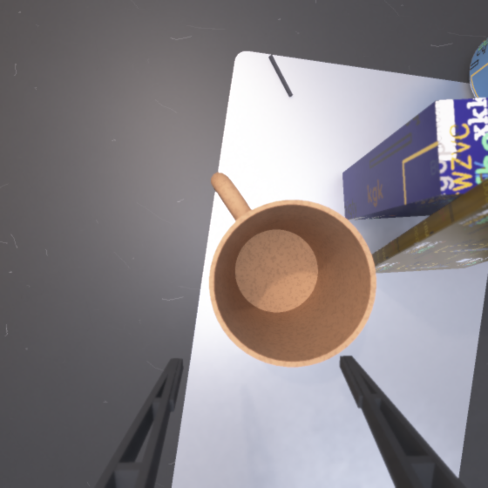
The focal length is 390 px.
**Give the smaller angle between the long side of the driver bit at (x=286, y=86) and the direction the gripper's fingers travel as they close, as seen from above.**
63 deg

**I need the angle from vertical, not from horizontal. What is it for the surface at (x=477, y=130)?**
90 deg

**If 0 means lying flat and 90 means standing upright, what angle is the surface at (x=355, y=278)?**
86 deg

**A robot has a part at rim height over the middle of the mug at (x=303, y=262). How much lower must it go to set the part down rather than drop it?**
9.6 cm

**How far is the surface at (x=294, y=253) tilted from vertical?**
90 deg

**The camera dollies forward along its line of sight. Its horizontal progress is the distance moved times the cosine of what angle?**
89 deg

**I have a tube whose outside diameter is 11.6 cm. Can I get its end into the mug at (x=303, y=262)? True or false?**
false

